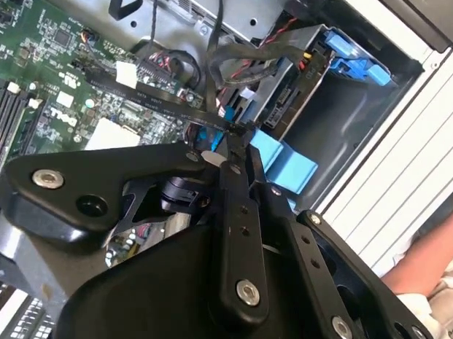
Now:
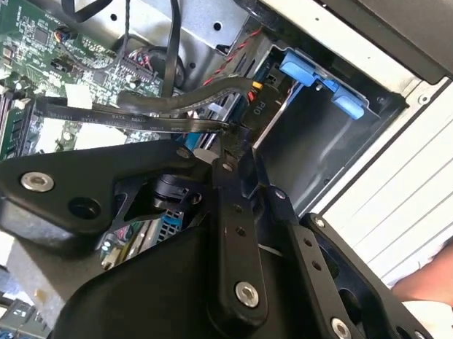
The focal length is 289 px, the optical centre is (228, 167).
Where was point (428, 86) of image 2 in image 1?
[438, 54]
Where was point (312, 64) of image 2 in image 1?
[348, 41]
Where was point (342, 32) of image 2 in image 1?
[380, 10]
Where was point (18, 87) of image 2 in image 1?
[32, 88]
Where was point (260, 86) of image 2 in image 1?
[310, 56]
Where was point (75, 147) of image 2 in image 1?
[85, 148]
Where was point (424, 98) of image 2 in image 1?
[435, 64]
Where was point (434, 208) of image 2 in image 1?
[409, 197]
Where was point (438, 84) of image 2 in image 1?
[444, 52]
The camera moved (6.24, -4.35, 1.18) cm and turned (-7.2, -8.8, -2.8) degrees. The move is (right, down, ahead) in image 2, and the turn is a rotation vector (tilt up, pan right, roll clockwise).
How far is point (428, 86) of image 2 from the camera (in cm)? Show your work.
Match in image 1: (438, 54)
Lens distortion: small
Corrected for the turn = (438, 54) rotated by (7.2, 8.8, 2.8) degrees = (540, 3)
Parallax in x = 540 − 428 = 112 px
Pixels from centre = 540 − 228 = 312 px
Depth = (focal length × move right − pixels from centre × move ahead) ÷ parallax = (289 × 6.24 − 312 × 1.18) ÷ 112 = (1803.36 − 368.16) ÷ 112 = 1435.2 ÷ 112 = 12.8 cm
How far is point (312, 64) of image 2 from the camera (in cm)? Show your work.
Match in image 1: (348, 41)
Lens distortion: small
Corrected for the turn = (348, 41) rotated by (7.2, 8.8, 2.8) degrees = (423, -10)
Parallax in x = 423 − 312 = 111 px
Pixels from centre = 423 − 228 = 195 px
Depth = (focal length × move right − pixels from centre × move ahead) ÷ parallax = (289 × 6.24 − 195 × 1.18) ÷ 111 = (1803.36 − 230.1) ÷ 111 = 1573.26 ÷ 111 = 14.2 cm
